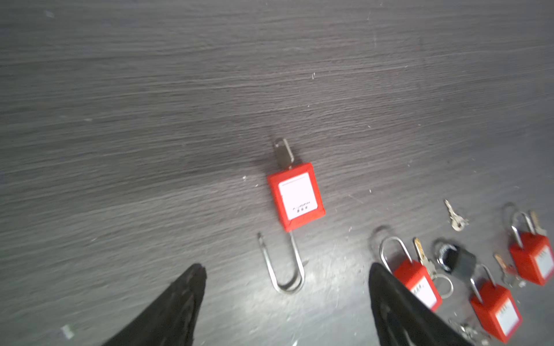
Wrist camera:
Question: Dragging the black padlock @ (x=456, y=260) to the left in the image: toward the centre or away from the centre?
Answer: toward the centre

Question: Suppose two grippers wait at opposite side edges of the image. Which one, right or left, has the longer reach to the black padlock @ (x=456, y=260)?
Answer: left

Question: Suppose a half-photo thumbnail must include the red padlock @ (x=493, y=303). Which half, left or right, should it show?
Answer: right

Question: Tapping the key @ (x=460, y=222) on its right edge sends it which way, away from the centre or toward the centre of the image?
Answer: toward the centre

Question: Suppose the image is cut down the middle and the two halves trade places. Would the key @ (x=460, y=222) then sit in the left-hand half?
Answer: yes

